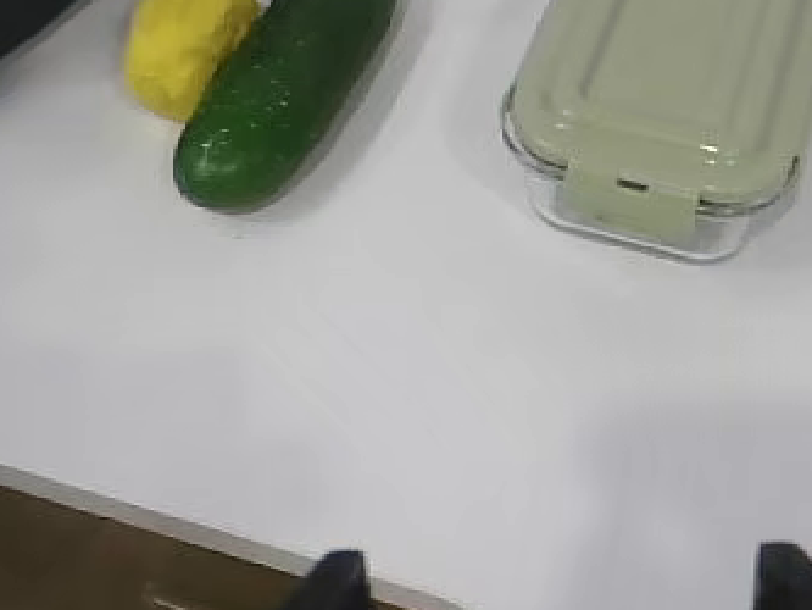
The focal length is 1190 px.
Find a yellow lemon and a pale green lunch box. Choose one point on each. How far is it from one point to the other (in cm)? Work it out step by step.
Yellow lemon: pixel (198, 13), depth: about 46.4 cm
Pale green lunch box: pixel (669, 86), depth: about 43.3 cm
Offset in the image plane: about 18.2 cm
Depth offset = 46.4 - 43.3 = 3.1 cm
Straight-line distance = sqrt(offset in the image plane^2 + depth offset^2) = sqrt(18.2^2 + 3.1^2) = 18.5 cm
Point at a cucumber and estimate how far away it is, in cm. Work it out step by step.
Position in the image: (274, 98)
Edge pixels: (250, 35), (343, 106)
Apparent span = sqrt((343 - 250)^2 + (106 - 35)^2) = 117 px
Physical span: about 4.3 cm
Distance from the camera = focal length * physical span / apparent span = 1190 * 4.3 / 117 = 43.7 cm
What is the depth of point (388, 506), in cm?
40.0
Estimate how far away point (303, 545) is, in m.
0.390
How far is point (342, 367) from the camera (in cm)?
42.9
